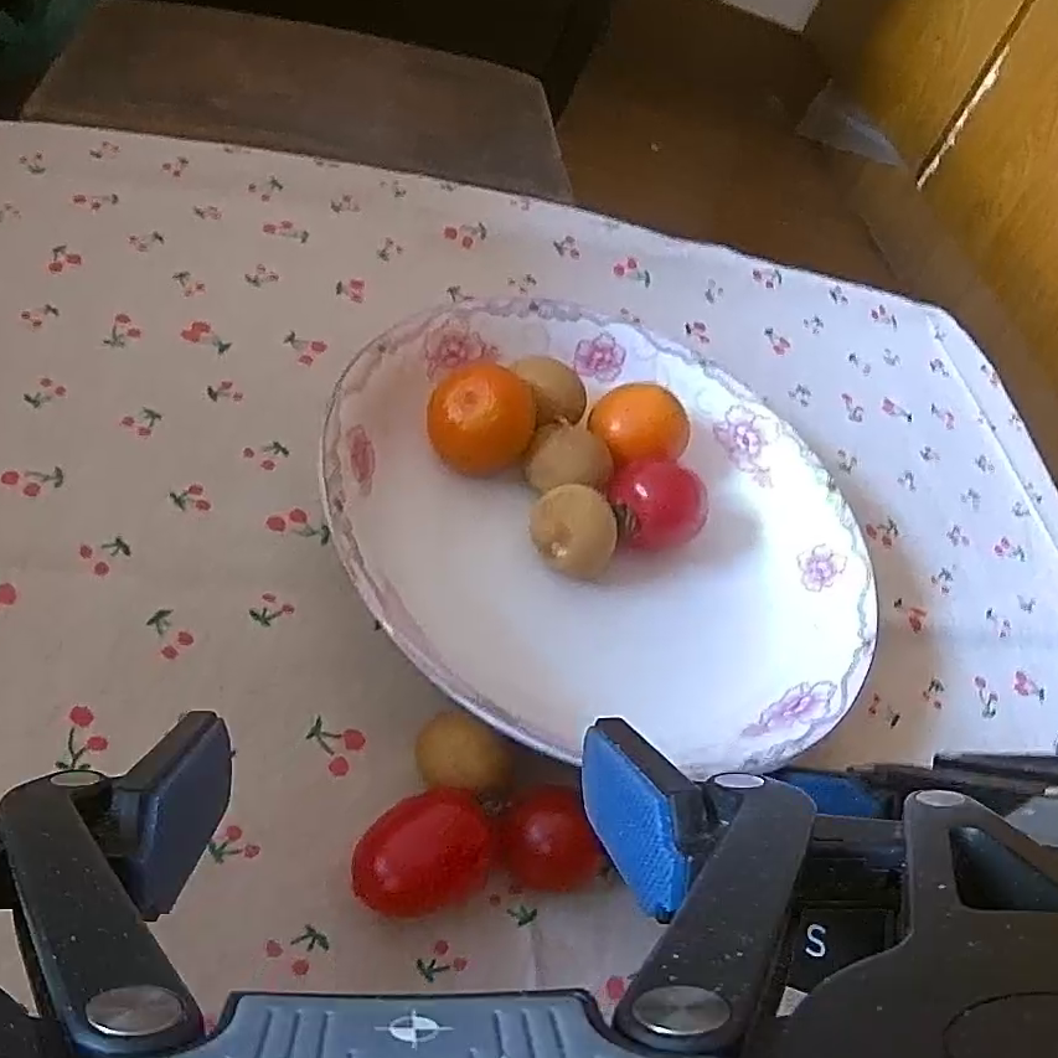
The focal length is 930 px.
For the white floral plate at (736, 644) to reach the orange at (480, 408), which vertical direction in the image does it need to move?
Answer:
up
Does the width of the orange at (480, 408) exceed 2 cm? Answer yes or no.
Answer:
yes
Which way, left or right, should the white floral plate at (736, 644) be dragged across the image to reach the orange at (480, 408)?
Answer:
left
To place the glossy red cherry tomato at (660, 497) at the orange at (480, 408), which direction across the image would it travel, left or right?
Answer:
left
